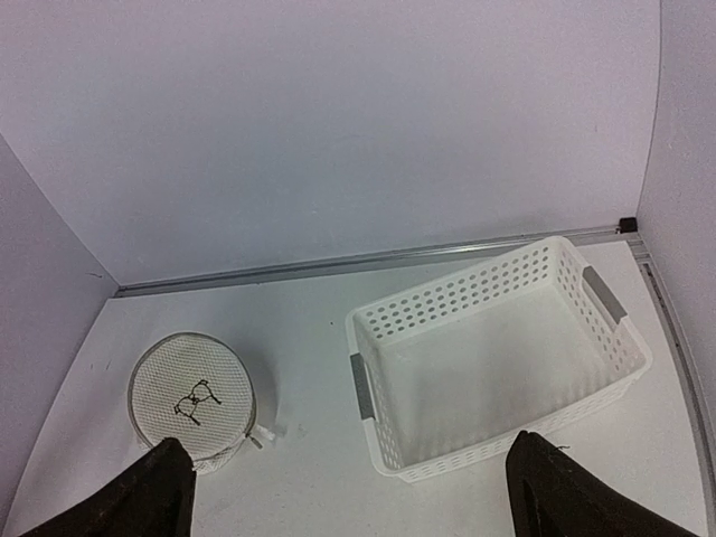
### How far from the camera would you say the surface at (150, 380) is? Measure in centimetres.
41.2 centimetres from the camera.

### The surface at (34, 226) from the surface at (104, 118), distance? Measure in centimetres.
roughly 36.7 centimetres

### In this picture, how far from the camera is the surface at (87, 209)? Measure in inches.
Maybe 28.0 inches.

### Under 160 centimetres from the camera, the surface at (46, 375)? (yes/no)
Yes.

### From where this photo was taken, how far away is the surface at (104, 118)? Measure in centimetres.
The depth is 53.9 centimetres.

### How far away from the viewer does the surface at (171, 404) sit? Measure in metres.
About 0.408 metres from the camera.

